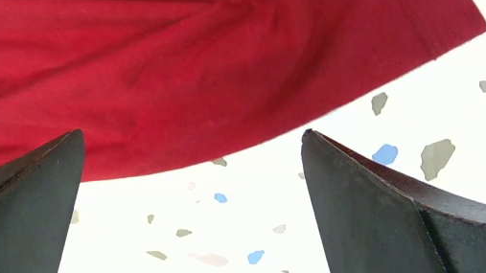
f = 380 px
Which way to the red cloth at <170, 3> from the tool tip, left or right? Left
How far forward until the jaws are level with the red cloth at <170, 3>? Roughly 3.6 inches
